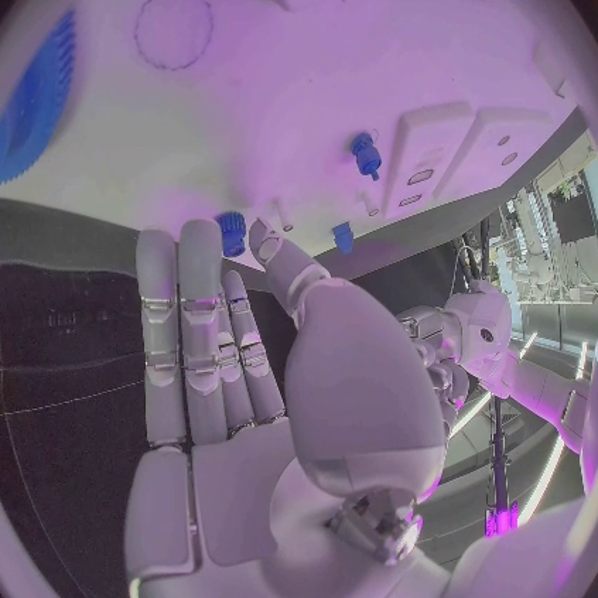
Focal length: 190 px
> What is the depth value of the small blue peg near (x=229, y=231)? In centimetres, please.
About 11.9 centimetres.
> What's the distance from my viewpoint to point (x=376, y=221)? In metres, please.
About 0.216 metres from the camera.
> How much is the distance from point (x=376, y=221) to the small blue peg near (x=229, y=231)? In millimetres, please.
I get 176 millimetres.
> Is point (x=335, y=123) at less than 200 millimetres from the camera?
yep
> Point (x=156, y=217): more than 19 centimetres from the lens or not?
nope
